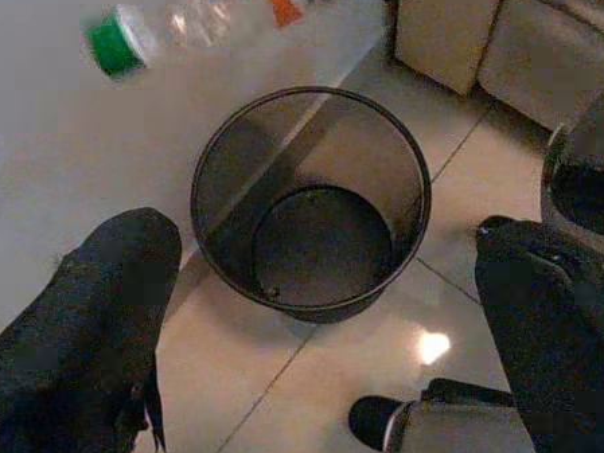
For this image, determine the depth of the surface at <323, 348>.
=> Maybe 76.9 cm.
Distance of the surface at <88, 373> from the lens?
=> It's about 6.5 cm away.
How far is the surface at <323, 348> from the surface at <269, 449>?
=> 14.8 cm
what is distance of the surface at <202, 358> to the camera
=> The depth is 77.3 cm.
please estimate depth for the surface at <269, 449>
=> I'd say 74.1 cm.
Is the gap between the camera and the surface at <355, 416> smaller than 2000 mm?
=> yes
